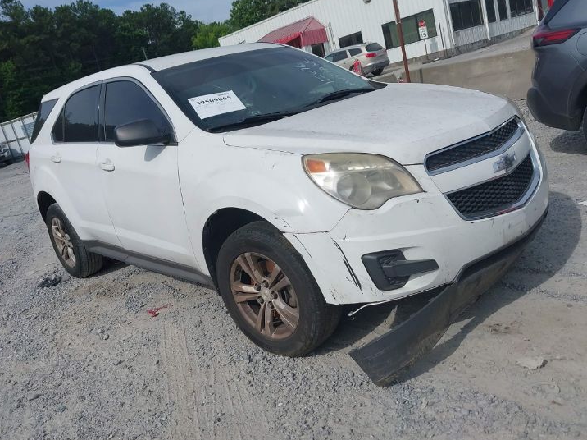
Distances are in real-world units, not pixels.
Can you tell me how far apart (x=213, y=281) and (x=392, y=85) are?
1.98 meters

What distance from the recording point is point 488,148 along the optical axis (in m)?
3.15

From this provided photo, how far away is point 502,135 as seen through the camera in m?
3.29

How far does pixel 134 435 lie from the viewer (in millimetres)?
3083

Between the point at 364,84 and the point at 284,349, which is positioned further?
the point at 364,84

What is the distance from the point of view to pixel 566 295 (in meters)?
3.48

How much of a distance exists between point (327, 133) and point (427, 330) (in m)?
1.13

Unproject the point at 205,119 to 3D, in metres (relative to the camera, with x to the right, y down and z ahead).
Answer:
(-0.55, -0.63, 3.69)

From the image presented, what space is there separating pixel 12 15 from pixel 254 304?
82757mm

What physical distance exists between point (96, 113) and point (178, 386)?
234 centimetres

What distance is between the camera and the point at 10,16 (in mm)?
74257

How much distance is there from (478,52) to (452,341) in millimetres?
31155

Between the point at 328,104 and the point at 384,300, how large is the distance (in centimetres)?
148

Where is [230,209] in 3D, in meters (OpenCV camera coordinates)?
(-0.36, -0.06, 3.38)

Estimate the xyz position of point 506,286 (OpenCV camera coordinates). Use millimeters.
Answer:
(1346, 417, 3771)

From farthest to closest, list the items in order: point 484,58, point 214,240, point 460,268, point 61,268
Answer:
point 484,58 > point 61,268 > point 214,240 > point 460,268

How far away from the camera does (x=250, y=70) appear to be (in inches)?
167

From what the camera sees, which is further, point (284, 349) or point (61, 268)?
point (61, 268)

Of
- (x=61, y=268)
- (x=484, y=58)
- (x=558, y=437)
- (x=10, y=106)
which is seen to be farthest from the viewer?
(x=10, y=106)

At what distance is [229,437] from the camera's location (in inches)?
115

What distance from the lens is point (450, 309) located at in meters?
3.01

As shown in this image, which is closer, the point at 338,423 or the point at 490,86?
the point at 338,423

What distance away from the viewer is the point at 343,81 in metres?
4.39
